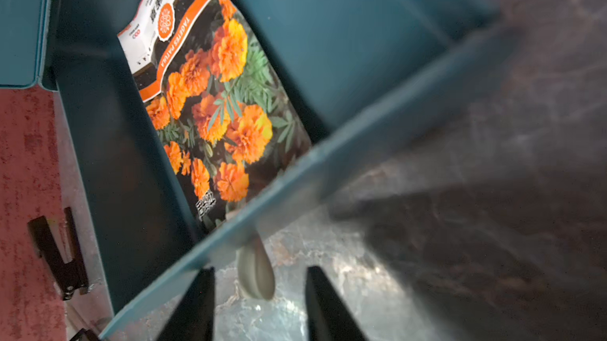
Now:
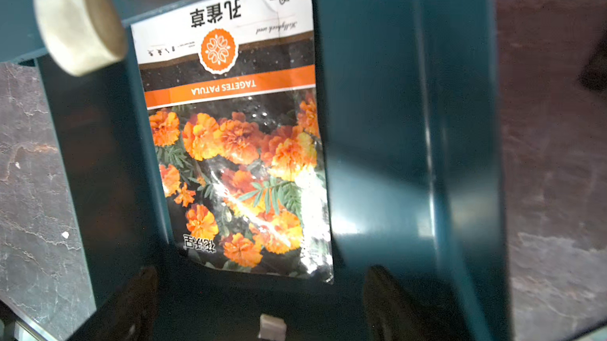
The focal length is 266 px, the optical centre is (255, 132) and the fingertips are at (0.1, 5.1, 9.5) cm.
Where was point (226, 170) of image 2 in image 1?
[195, 107]
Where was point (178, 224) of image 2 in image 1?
[190, 196]
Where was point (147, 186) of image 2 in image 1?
[166, 177]
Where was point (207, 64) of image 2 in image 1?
[163, 37]
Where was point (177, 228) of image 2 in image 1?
[190, 202]
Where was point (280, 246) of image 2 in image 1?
[256, 150]
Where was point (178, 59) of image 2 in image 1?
[152, 52]
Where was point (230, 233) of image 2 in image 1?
[217, 169]
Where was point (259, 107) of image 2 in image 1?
[197, 34]
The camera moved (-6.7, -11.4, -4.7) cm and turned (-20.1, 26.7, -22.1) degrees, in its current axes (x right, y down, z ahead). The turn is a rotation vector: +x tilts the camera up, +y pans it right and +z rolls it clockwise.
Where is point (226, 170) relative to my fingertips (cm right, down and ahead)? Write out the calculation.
In image 1: (195, 107)
Lens distortion: small
Corrected for the turn = (195, 107) rotated by (20.1, -26.7, 22.1) degrees = (62, -77)
Parallax in y = -77 - 170 = -247 px
Pixels from centre = -77 - 132 = -209 px
Depth = (focal length * move down - pixels from centre * move ahead) / parallax = (266 * (-11.4) - (-209) * (-4.7)) / (-247) = (-3032.4 - 982.3) / (-247) = -4014.7 / (-247) = 16.3 cm
Right of the camera = (x - centre x) * depth / focal length = (226 - 255) * 16.3 / 266 = -1.8 cm
Down from the camera = (y - centre y) * depth / focal length = (170 - 132) * 16.3 / 266 = 2.3 cm
Offset = (right, down, depth) - fingertips = (-1.8, 2.3, 16.3) - (0.1, 5.1, 9.5) = (-1.9, -2.8, 6.8) cm
Between the fingers? no
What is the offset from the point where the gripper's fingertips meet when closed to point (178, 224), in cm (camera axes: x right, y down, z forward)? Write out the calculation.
In image 1: (190, 196)
Lens distortion: small
Corrected for the turn = (190, 196) rotated by (20.1, -26.7, 22.1) degrees = (25, 40)
Parallax in y = 40 - 224 = -184 px
Pixels from centre = 40 - 132 = -92 px
Depth = (focal length * move down - pixels from centre * move ahead) / parallax = (266 * (-11.4) - (-92) * (-4.7)) / (-184) = (-3032.4 - 432.4) / (-184) = -3464.8 / (-184) = 18.8 cm
Right of the camera ~ -5.5 cm
Down from the camera ~ 6.1 cm
Offset = (right, down, depth) - fingertips = (-5.5, 6.1, 18.8) - (0.1, 5.1, 9.5) = (-5.6, 1.0, 9.3) cm
Between the fingers? no
